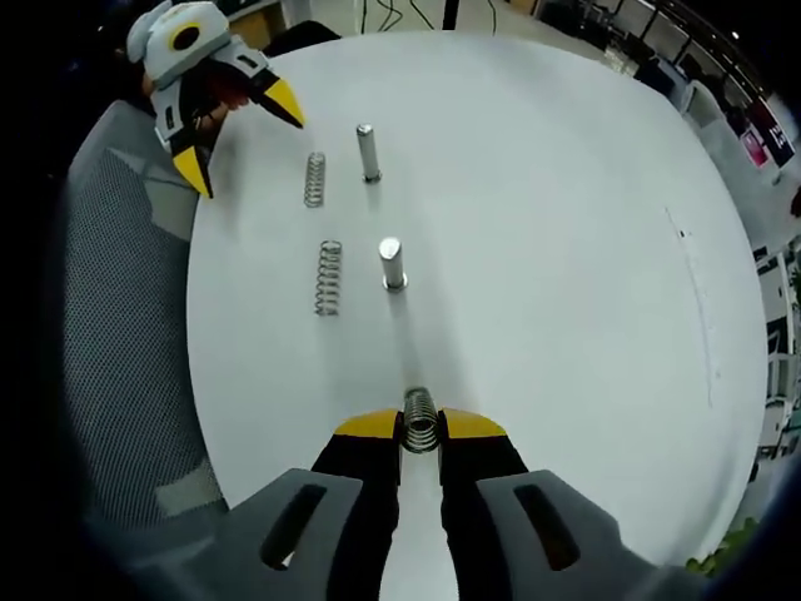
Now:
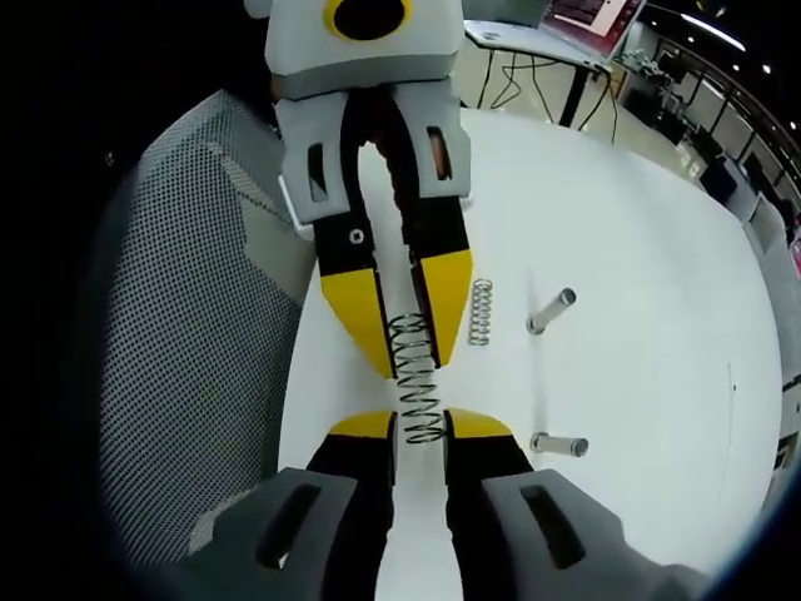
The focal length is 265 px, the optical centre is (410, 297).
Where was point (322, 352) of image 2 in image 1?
[203, 260]
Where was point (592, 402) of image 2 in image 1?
[453, 233]
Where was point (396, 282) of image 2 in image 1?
[250, 186]
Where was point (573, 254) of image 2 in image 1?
[415, 116]
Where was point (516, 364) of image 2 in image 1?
[352, 213]
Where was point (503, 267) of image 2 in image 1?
[338, 143]
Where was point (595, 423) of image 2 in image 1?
[463, 254]
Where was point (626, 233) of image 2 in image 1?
[487, 92]
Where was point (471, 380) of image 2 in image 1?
[311, 236]
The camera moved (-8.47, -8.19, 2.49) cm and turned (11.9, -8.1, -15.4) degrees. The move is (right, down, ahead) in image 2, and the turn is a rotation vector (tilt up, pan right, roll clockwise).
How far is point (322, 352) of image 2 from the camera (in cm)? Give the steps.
Match in image 1: (203, 260)
Lens distortion: too large to triangulate
Depth ~ 19.9 cm
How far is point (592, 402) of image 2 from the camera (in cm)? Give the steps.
Match in image 1: (453, 233)
Lens distortion: too large to triangulate
Depth ~ 16.9 cm
